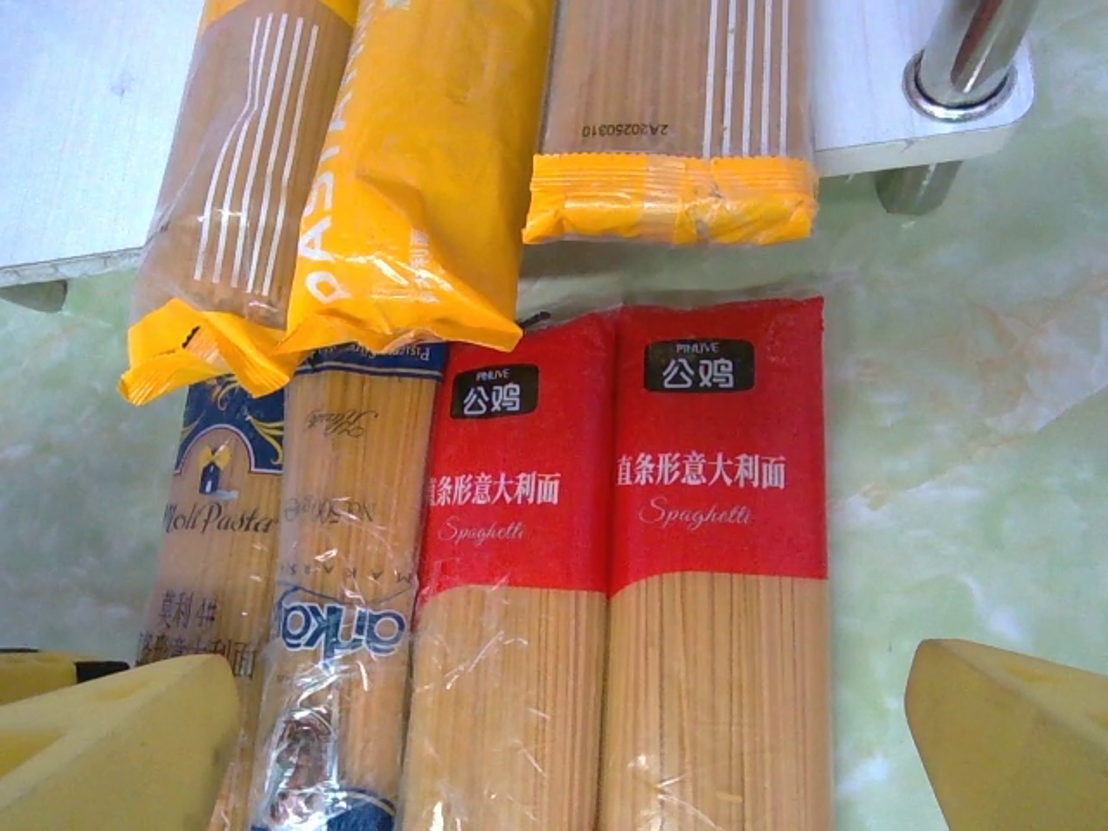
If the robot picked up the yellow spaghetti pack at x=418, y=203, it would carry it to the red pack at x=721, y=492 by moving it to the right in the frame.
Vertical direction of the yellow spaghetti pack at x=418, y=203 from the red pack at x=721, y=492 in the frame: up
